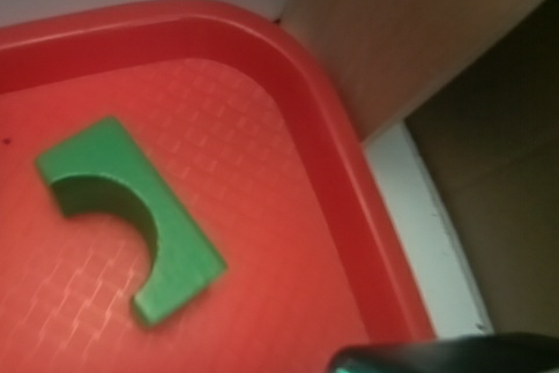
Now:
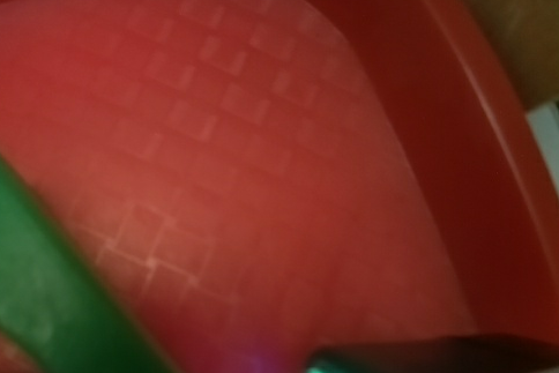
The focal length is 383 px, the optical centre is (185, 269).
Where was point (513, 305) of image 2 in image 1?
[354, 235]
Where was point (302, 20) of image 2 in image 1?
[255, 92]
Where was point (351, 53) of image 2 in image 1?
[279, 110]
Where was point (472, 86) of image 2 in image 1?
[330, 126]
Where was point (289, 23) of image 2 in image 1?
[248, 93]
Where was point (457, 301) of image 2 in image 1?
[330, 237]
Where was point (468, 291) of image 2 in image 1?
[335, 231]
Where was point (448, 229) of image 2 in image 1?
[324, 198]
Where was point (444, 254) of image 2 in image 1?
[322, 212]
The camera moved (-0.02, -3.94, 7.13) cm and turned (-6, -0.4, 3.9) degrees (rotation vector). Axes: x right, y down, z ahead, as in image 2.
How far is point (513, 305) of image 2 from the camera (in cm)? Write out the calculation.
Match in image 1: (354, 235)
Lens distortion: too large to triangulate
Depth ≈ 7.0 cm
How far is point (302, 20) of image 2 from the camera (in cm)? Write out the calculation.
Match in image 1: (255, 92)
Lens distortion: too large to triangulate
Depth ≈ 7.9 cm
